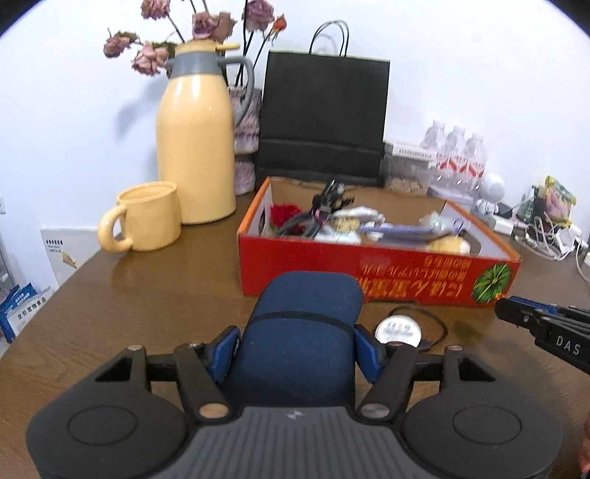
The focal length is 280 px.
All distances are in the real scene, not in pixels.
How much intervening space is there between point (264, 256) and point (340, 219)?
0.126 meters

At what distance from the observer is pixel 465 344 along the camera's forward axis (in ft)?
0.770

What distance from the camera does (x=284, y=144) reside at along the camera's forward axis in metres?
0.535

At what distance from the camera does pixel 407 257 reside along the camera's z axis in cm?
25.1

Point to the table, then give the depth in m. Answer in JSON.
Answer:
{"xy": [148, 302], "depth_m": 0.265}

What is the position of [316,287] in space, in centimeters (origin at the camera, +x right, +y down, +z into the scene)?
(1.2, 1.3, 15.7)

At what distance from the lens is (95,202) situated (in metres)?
0.722

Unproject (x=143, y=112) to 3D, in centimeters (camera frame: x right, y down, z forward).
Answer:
(-42.2, -42.5, 58.6)

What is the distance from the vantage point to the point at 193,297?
0.921ft

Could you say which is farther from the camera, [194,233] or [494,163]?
[494,163]

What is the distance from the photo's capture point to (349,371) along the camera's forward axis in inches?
4.69

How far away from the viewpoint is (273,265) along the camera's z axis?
10.34 inches

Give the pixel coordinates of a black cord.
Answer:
(444, 327)

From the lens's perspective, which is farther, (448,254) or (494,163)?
(494,163)

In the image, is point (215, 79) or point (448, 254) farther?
point (215, 79)

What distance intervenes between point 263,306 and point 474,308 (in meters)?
0.279

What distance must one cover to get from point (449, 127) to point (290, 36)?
47.0 cm

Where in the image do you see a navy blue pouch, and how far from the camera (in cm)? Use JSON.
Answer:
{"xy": [302, 324], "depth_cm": 13.2}

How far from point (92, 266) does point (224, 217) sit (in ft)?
0.804

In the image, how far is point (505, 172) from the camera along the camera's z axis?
61.3 centimetres
